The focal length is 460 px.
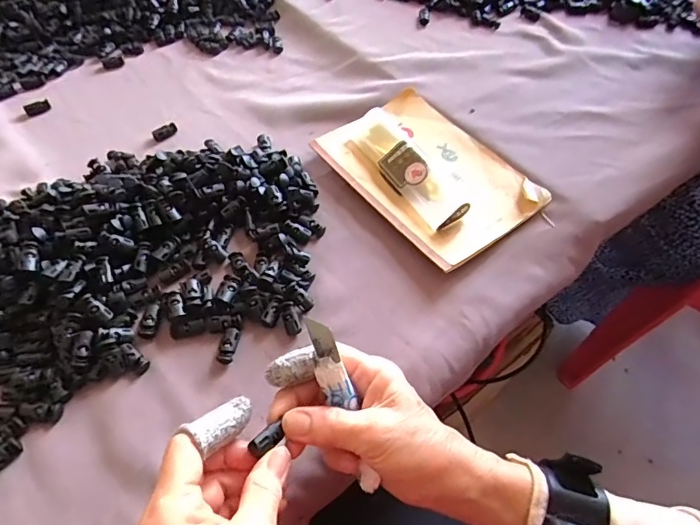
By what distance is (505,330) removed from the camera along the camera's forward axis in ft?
1.30

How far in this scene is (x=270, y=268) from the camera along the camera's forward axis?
0.40 metres

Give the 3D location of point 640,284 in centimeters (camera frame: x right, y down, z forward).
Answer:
(45.8, 3.5, 72.1)

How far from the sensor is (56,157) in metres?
0.49

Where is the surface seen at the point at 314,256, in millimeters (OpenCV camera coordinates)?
(-33, -6, 424)

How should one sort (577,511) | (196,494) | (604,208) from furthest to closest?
(604,208)
(577,511)
(196,494)

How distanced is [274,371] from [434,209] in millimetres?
230

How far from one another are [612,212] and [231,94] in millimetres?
441

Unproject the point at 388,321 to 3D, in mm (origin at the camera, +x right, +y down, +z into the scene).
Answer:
(33, 50, 387)

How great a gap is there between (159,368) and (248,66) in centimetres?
41.2

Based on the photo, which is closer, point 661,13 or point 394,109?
point 394,109

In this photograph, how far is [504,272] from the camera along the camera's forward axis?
0.42 m

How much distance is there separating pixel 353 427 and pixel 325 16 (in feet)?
1.85

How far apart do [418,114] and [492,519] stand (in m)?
0.40

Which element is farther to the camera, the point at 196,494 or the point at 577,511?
the point at 577,511

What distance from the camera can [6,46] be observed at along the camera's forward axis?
58.3 centimetres

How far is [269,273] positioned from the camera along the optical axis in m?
0.39

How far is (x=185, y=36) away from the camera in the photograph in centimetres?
61.7

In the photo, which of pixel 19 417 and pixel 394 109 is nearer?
pixel 19 417

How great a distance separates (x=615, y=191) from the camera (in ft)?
1.47

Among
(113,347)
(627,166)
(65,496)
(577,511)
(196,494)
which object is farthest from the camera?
(627,166)

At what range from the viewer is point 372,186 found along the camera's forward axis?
0.46 meters

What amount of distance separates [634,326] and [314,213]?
63.4 centimetres
